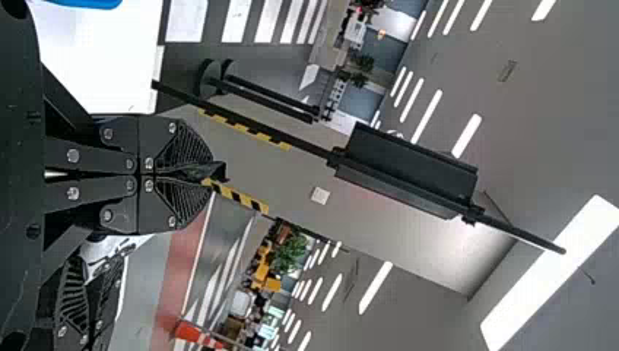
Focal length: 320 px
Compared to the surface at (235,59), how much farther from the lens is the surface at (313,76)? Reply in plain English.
The surface at (313,76) is farther by 4.15m.
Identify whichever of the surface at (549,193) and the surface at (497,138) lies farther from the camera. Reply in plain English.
The surface at (497,138) lies farther out.
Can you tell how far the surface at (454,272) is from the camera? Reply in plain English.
Looks like 2.49m.
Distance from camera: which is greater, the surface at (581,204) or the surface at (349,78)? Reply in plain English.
The surface at (349,78) lies farther out.
